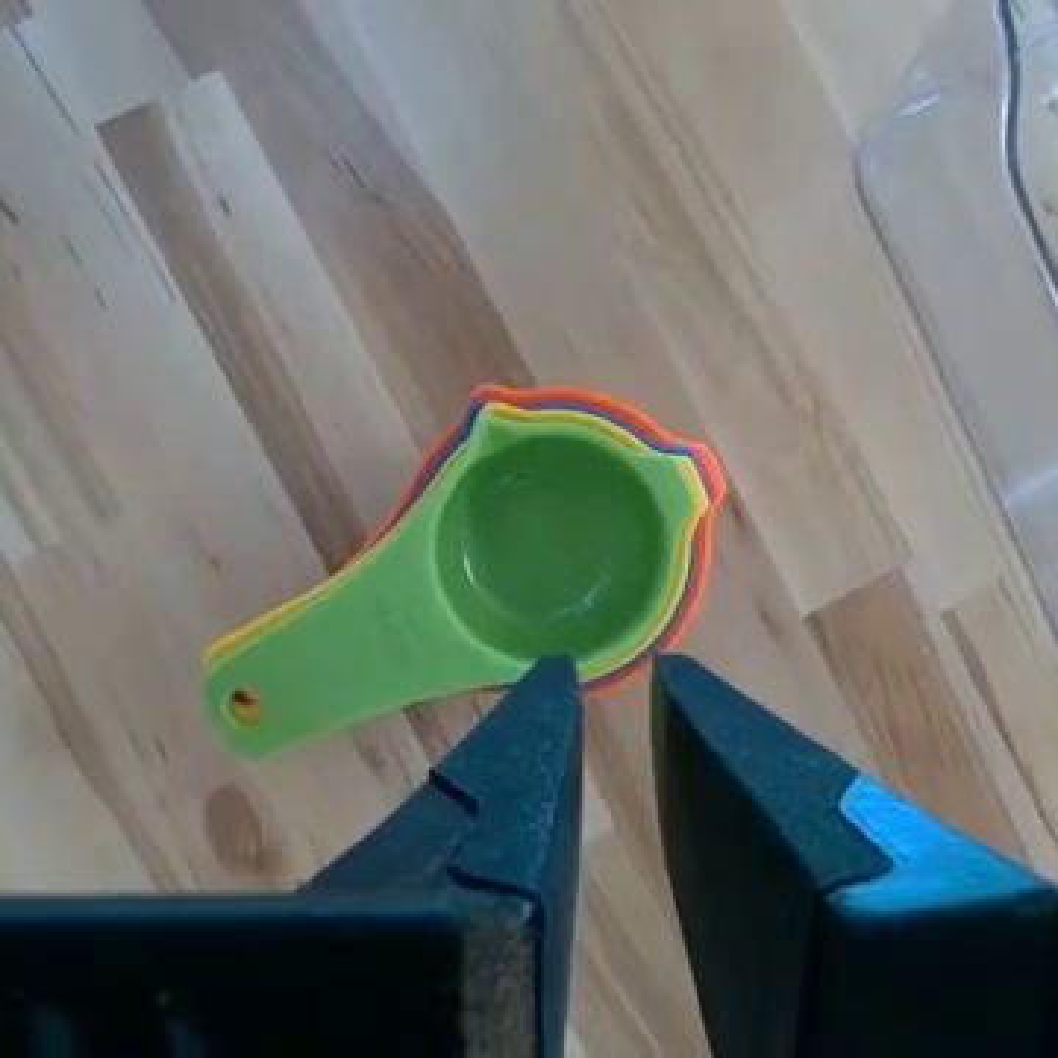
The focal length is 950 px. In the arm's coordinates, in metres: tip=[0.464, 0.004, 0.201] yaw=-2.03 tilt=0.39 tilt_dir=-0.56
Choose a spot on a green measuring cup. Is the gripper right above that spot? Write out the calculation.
Green measuring cup: pixel (527, 568)
Spot straight below the gripper: (550, 616)
Offset right in the image: about -0.007 m
Offset up in the image: about 0.014 m
Image right, in the arm's axes = (cos(yaw), sin(yaw)) = (cos(-2.03), sin(-2.03)) = (-0.443, -0.896)
Image up, in the arm's axes = (-sin(yaw), cos(yaw)) = (0.896, -0.443)
Move = offset right * image right + offset up * image up = -0.007 * (-0.443, -0.896) + 0.014 * (0.896, -0.443) = (0.016, 0.000) m
Target = tip + move = (0.464, 0.004) + (0.016, 0.000) = (0.480, 0.004) m
Distance to move = sqrt(0.016^2 + 0.000^2) = 0.016 m
Lined up (within 0.02 m)? 0.016 < 0.02, so yes
